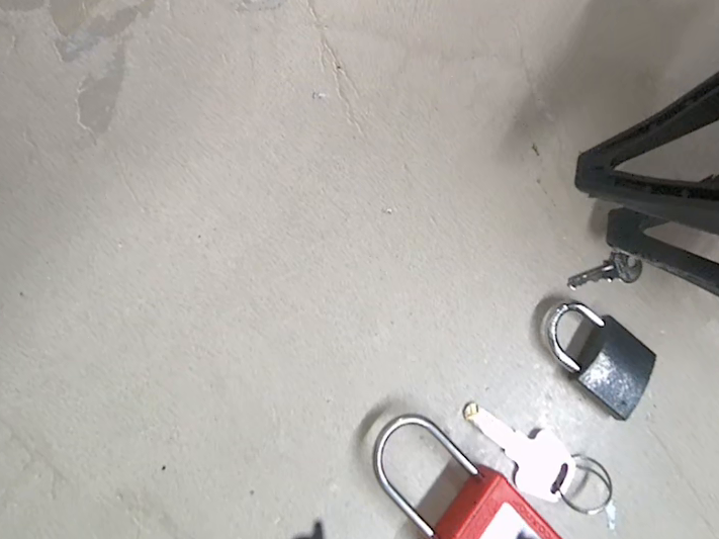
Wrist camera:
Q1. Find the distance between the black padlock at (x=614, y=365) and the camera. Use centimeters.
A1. I'd say 29.1 centimeters.

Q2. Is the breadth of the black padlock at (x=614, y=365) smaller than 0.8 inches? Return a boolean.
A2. False

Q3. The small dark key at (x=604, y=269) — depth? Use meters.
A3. About 0.310 meters.

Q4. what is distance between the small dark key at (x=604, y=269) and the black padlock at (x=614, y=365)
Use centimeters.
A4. roughly 4.1 centimeters

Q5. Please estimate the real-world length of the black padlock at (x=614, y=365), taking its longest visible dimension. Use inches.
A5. Around 2.0 inches, longest side.

